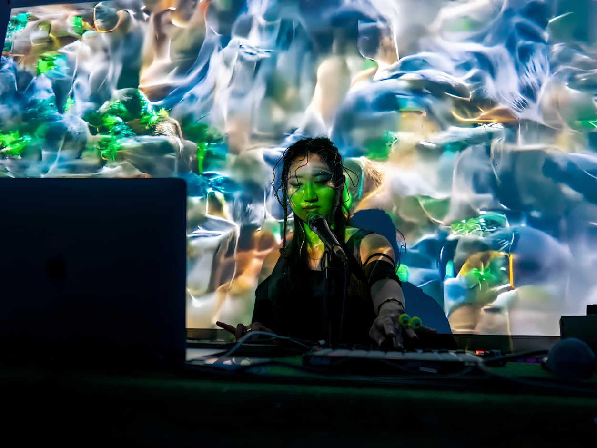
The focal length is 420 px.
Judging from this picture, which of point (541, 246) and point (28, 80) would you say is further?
point (28, 80)

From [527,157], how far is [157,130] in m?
2.34

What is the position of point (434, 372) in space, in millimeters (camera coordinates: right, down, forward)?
(179, 196, 555)

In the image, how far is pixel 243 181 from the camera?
2.72 m

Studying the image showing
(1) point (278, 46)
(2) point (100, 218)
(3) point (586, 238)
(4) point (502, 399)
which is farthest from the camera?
(1) point (278, 46)

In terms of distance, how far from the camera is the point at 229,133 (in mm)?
2764

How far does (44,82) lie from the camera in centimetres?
299

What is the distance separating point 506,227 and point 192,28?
2.41m

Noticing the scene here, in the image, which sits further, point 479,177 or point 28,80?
point 28,80

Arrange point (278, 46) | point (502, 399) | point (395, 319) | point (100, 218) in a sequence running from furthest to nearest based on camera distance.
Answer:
point (278, 46)
point (395, 319)
point (100, 218)
point (502, 399)

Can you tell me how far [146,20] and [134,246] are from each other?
289 centimetres

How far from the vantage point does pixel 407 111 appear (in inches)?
102

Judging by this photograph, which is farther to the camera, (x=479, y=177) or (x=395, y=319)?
(x=479, y=177)

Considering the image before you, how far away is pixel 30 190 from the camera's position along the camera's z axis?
2.00ft

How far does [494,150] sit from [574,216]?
0.56 meters

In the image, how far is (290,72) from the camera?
8.97 feet

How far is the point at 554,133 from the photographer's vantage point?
2445mm

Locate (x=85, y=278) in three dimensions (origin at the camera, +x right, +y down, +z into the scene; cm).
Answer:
(-30, 8, 58)

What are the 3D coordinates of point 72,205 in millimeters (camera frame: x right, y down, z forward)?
(-330, -27, 603)

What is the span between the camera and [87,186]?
617mm

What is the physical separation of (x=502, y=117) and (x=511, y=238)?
0.72 metres

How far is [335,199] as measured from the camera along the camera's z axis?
5.68ft

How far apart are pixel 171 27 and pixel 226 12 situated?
0.40m
